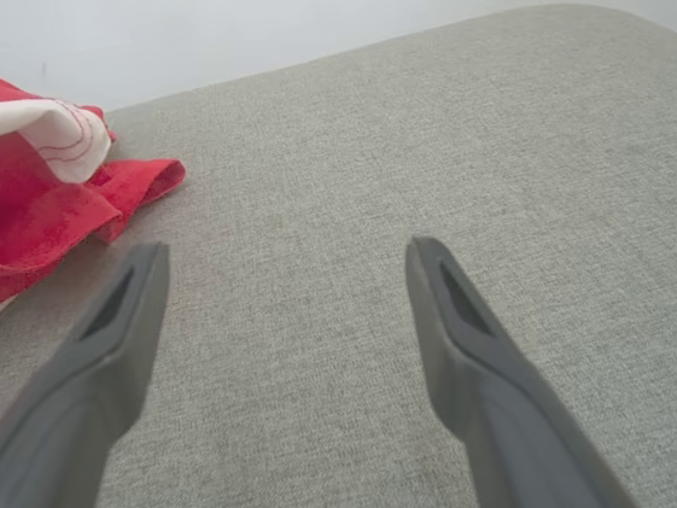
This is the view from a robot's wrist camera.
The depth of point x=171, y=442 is seven inches.
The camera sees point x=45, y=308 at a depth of nine inches.
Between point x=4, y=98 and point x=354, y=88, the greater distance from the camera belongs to point x=354, y=88.
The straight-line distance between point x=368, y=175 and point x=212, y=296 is four inches.
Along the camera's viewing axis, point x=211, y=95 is sixteen inches out.
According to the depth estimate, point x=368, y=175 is eleven inches from the camera.
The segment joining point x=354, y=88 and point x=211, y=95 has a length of four inches.
